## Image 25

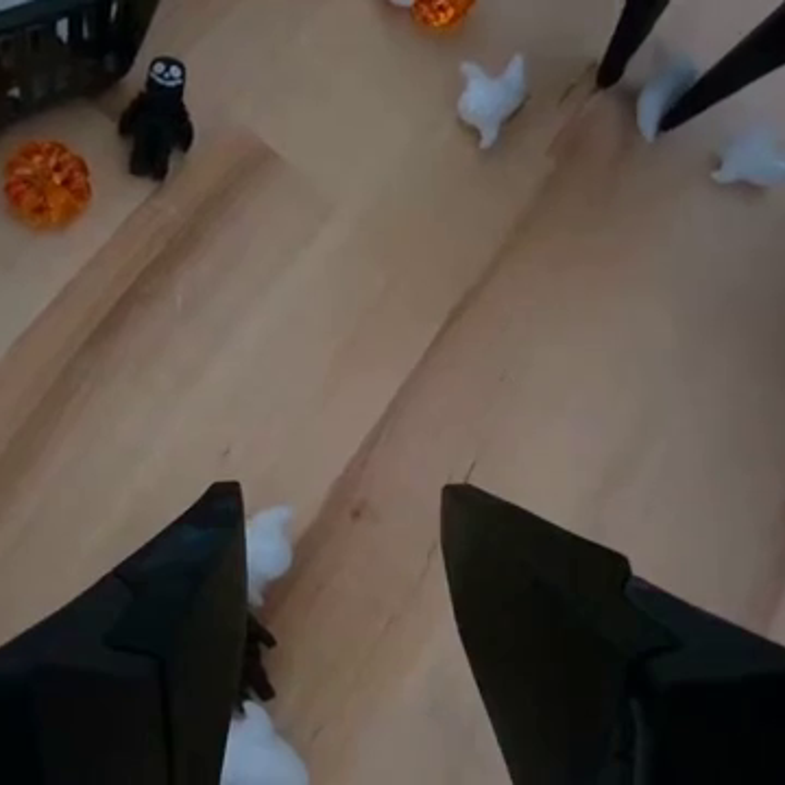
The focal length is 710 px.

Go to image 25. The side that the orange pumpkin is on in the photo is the left.
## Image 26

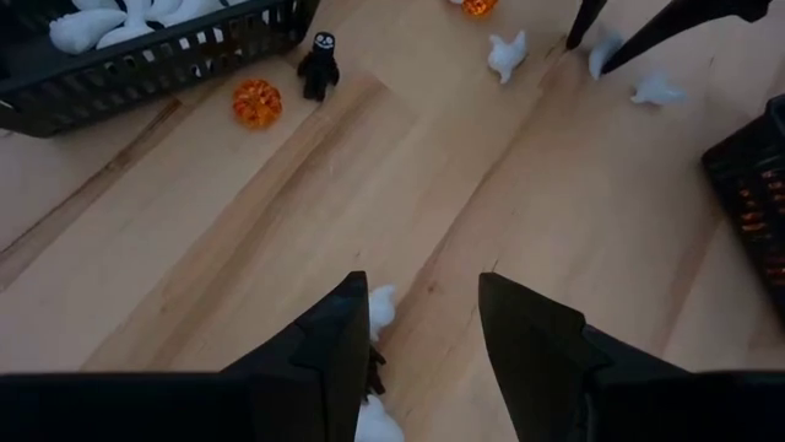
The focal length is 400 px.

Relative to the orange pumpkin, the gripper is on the right.
